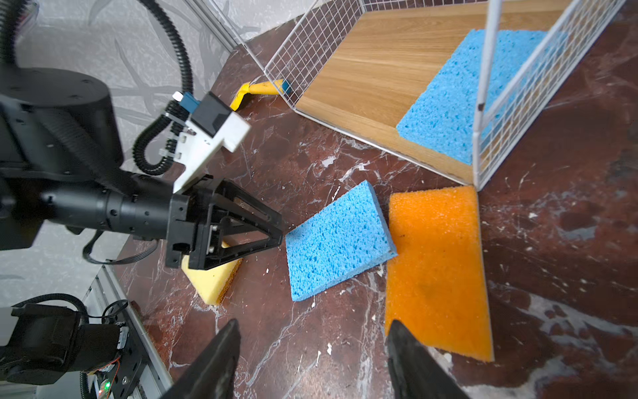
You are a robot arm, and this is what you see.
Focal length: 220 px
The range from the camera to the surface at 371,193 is 22 centimeters.
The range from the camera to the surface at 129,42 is 59 centimeters.
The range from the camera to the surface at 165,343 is 35 centimeters.
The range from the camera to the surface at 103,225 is 20 centimeters.
